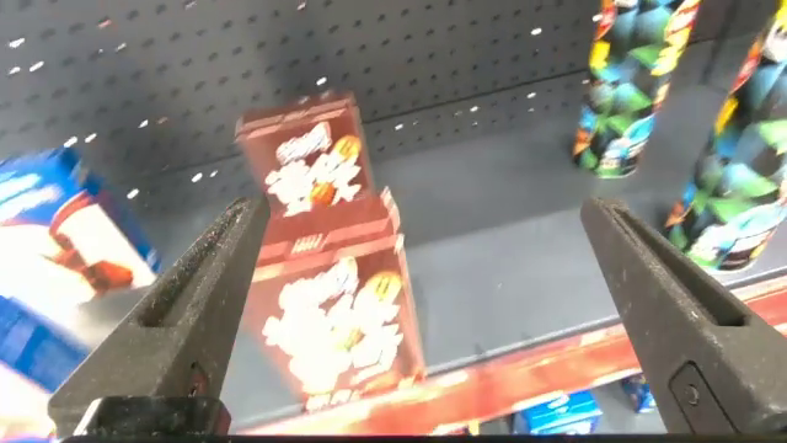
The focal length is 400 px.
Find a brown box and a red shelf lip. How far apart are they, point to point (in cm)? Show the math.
Brown box: pixel (301, 142), depth ≈ 30.1 cm
Red shelf lip: pixel (480, 393), depth ≈ 29.5 cm
Gap across the image ≈ 22.8 cm
Depth gap = 30.1 − 29.5 = 0.6 cm
Straight-line distance = √(gap across the image² + depth gap²) = √(22.8² + 0.6²) = 22.8 cm
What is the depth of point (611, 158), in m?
0.407
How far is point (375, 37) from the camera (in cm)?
40.9
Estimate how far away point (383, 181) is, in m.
0.467
